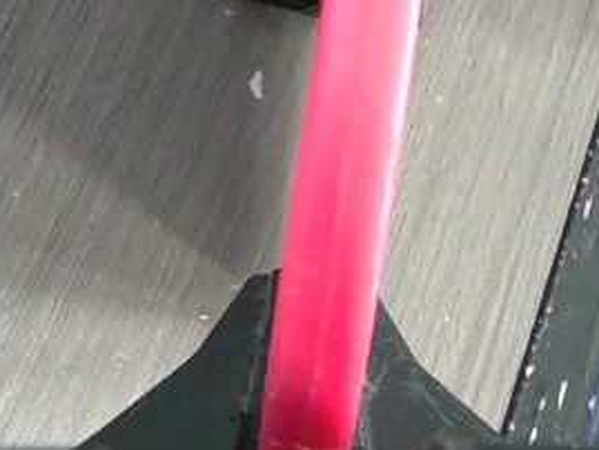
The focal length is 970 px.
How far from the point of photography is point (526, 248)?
446 millimetres

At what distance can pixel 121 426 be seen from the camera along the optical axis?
0.09m

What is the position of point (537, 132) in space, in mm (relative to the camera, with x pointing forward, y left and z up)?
(450, -112, 44)

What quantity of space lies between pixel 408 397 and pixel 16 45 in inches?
8.65

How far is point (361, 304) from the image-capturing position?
7.5 cm

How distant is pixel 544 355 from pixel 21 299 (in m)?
0.26

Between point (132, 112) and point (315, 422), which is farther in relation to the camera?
point (132, 112)

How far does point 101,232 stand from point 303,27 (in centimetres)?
11.2

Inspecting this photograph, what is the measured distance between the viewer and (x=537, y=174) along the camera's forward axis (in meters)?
0.45

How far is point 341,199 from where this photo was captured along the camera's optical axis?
0.07 metres

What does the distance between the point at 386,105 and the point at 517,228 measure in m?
0.38

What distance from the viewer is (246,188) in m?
0.34

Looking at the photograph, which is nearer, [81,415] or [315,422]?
[315,422]

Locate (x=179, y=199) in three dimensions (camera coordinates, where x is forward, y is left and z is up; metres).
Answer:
(0.320, 0.040, 0.009)

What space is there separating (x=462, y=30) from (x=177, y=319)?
0.18 metres

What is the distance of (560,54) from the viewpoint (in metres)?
0.46

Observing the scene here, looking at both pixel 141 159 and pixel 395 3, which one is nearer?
pixel 395 3

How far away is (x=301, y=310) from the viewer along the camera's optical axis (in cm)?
7.5

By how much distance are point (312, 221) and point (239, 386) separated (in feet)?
0.10

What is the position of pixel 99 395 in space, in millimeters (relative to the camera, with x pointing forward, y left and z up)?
(303, 62, -53)

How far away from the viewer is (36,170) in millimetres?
287
